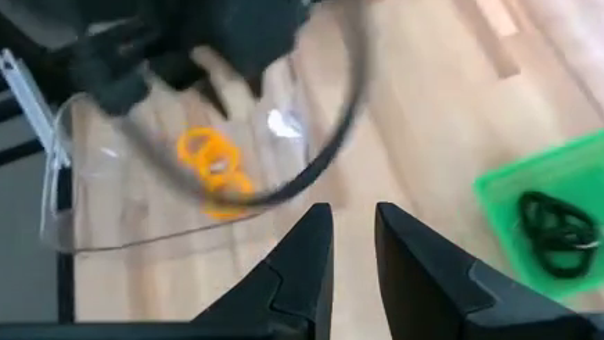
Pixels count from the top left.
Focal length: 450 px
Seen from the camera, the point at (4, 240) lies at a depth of 159.0 cm.
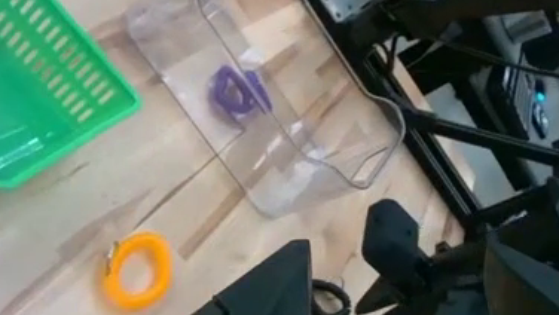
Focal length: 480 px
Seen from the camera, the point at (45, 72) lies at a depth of 36.2 cm.
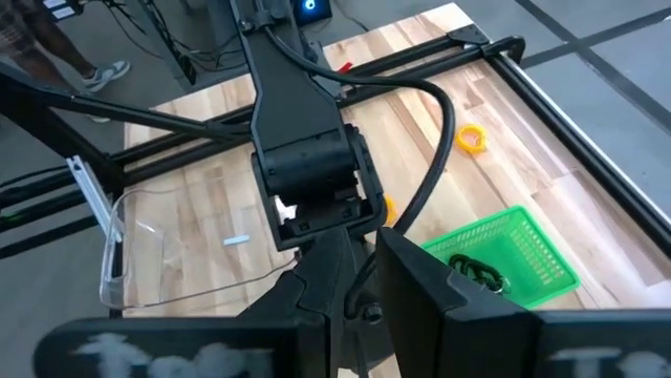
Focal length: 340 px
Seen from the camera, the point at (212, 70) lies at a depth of 177.5 cm.
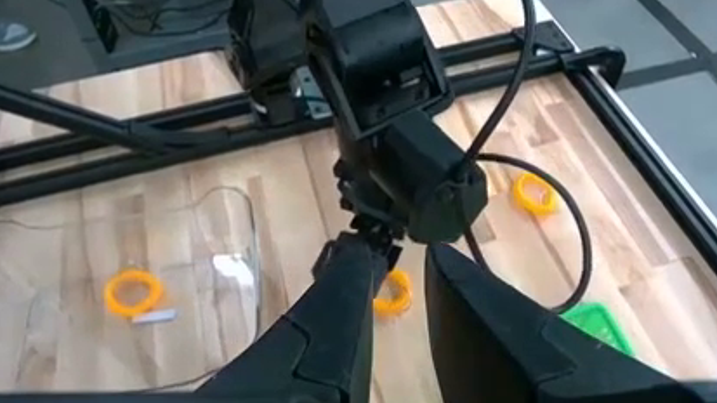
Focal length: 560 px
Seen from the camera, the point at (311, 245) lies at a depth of 58.2 cm.
